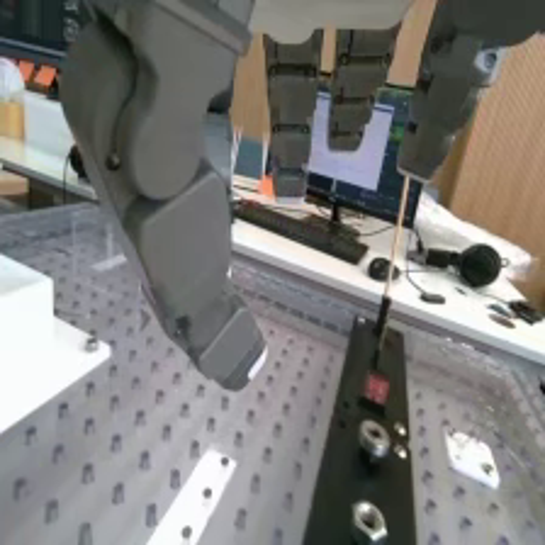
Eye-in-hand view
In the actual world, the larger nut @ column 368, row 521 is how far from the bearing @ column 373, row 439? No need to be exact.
0.06 m

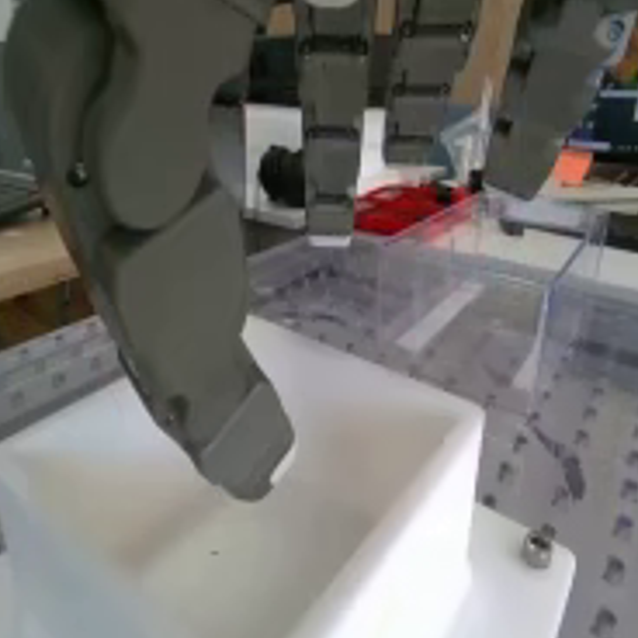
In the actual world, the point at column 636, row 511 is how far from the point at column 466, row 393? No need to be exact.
0.10 m

